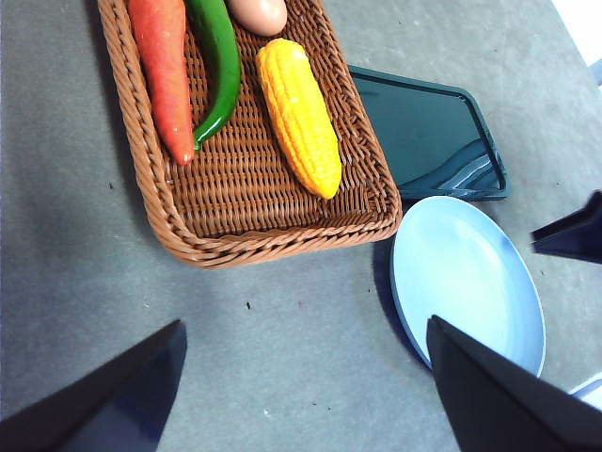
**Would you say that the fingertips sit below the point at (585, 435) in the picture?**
No

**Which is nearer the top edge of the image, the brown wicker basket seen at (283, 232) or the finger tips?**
The brown wicker basket seen at (283, 232)

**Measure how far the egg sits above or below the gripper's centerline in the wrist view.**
11 cm up

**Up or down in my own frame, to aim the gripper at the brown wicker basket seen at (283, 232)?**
Down

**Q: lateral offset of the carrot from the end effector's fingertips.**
10 cm to the left

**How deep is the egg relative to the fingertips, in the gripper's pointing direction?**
32 cm

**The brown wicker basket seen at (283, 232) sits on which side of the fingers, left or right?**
Left

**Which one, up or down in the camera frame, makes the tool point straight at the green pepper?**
Up

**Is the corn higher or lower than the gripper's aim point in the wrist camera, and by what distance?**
3 cm up

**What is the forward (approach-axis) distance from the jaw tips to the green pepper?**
26 cm

